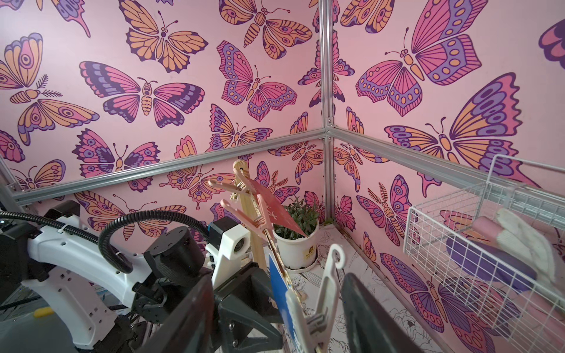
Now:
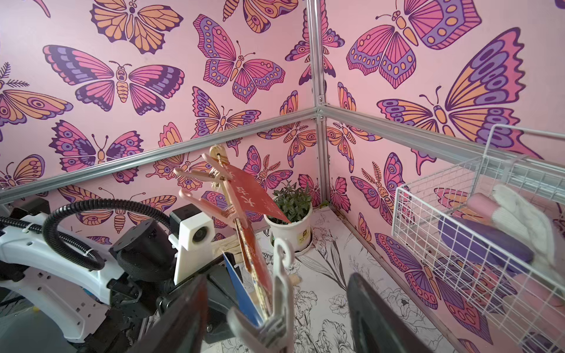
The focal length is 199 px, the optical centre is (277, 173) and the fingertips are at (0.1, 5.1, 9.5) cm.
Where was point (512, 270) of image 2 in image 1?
[517, 286]
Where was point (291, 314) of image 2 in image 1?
[333, 313]
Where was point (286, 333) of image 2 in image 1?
[326, 329]
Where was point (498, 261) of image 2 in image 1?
[505, 279]
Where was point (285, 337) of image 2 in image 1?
[324, 333]
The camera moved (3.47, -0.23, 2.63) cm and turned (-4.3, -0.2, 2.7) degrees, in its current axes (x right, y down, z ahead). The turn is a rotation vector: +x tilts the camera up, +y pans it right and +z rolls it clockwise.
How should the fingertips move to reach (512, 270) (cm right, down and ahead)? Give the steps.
In image 1: (517, 286)
Lens distortion: small, but non-square pixels can throw off triangulation
Depth by eye ≈ 20.4 cm
Right of the camera ≈ 24.2 cm
Down from the camera ≈ 9.3 cm
Offset = (right, down, depth) - fingertips = (24.2, 9.3, 20.4) - (0.1, 5.1, 9.5) = (24.1, 4.2, 10.9) cm
Between the fingers? no
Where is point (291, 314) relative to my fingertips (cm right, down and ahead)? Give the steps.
In image 1: (333, 313)
Lens distortion: small
Corrected for the turn = (333, 313) rotated by (4.3, 0.2, -2.7) degrees = (337, 289)
Disparity in x = 337 - 291 = 46 px
Pixels from centre = 337 - 277 = 60 px
Depth = (focal length × move right - pixels from centre × move ahead) / disparity = (199 × 3.47 - 60 × 2.63) / 46 = (690.53 - 157.8) / 46 = 532.73 / 46 = 11.6 cm
Right of the camera ≈ 0.8 cm
Down from the camera ≈ 7.7 cm
Offset = (right, down, depth) - fingertips = (0.8, 7.7, 11.6) - (0.1, 5.1, 9.5) = (0.7, 2.6, 2.1) cm
Between the fingers? no
